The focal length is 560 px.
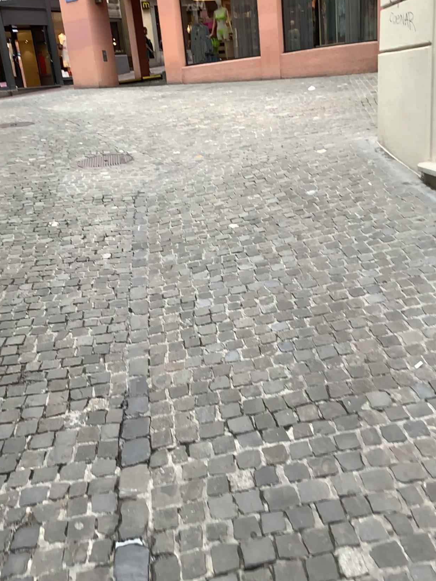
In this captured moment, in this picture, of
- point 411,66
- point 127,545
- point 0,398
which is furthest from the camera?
point 411,66

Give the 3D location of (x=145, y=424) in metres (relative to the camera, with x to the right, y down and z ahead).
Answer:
(-0.31, 0.57, 2.39)

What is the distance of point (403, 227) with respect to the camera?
3889 millimetres

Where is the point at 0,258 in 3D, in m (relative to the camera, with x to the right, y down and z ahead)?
(-1.69, -0.25, 4.36)

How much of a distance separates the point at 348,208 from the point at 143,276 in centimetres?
172

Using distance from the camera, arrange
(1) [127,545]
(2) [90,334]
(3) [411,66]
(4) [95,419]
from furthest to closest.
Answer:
(3) [411,66]
(2) [90,334]
(4) [95,419]
(1) [127,545]

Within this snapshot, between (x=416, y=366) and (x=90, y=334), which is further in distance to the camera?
(x=90, y=334)

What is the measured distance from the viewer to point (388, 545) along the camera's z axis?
1.71 meters

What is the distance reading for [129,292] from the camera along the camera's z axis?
3.59m

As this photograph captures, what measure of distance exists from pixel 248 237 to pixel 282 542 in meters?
2.64

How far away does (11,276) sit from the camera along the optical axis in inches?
158

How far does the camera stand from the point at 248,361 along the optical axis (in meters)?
2.72

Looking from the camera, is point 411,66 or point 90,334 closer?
point 90,334

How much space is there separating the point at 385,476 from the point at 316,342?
0.92m

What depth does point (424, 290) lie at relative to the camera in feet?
10.1

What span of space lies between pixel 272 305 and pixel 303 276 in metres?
0.38

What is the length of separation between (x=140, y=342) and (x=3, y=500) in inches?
45.5

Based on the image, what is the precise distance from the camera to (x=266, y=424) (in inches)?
89.8

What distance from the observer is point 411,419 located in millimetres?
2196

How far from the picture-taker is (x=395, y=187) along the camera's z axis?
468 cm

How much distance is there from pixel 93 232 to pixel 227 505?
3.29 metres

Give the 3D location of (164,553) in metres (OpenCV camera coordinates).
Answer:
(-0.17, 0.84, 1.78)

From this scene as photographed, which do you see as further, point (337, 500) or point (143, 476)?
point (143, 476)
